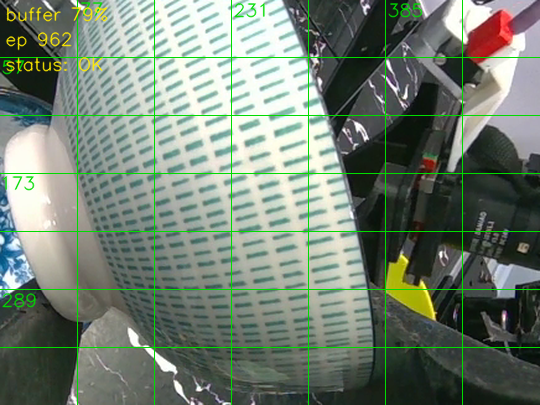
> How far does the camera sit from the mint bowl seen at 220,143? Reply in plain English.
The estimated depth of the mint bowl seen at 220,143 from the camera is 3.2 inches.
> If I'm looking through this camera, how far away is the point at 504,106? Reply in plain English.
Along the camera's viewing axis, the point at 504,106 is 30.3 inches out.
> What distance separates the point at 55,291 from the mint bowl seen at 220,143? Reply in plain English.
Taking depth into account, the point at 55,291 and the mint bowl seen at 220,143 are 2.0 inches apart.
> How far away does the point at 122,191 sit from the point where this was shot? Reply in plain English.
The picture puts the point at 122,191 at a depth of 3.5 inches.
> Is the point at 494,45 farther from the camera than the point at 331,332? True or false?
true
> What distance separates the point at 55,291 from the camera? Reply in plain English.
The distance between the lens and the point at 55,291 is 4.1 inches.
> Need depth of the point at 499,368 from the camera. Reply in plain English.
The distance from the camera to the point at 499,368 is 3.2 inches.
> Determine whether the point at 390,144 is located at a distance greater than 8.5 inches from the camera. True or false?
true
